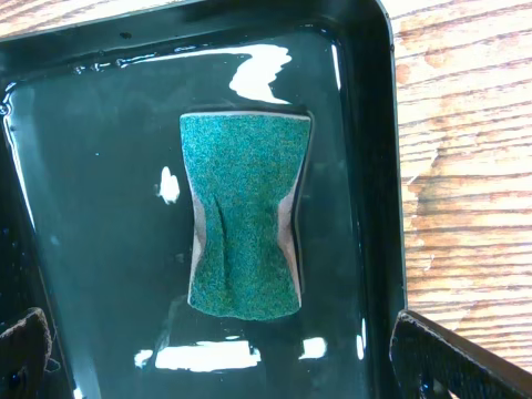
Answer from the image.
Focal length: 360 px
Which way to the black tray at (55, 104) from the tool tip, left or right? left
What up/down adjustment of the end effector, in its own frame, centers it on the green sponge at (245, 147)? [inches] 1.1 inches up
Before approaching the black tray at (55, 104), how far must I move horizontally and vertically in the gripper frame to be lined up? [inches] 3.3 inches left, then 1.5 inches up
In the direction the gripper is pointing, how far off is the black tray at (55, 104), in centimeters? 11.2 centimeters
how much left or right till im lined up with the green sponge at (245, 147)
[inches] 0.4 inches right
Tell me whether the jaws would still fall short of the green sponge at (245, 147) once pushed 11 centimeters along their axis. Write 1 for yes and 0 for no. 0
